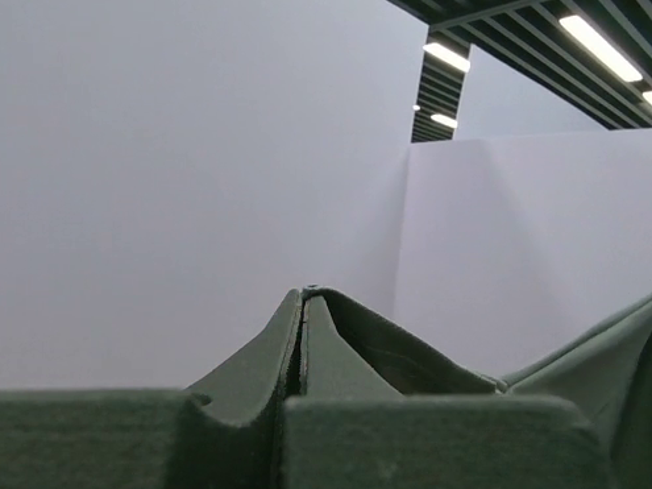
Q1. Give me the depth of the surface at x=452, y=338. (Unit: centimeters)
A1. 111.8

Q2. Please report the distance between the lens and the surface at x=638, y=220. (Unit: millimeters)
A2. 889

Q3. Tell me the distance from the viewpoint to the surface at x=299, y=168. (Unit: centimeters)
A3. 102.2

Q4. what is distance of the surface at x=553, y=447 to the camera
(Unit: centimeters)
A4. 3.1

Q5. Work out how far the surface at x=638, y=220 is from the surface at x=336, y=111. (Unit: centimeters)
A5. 60.0

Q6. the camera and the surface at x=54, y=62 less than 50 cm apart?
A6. Nope

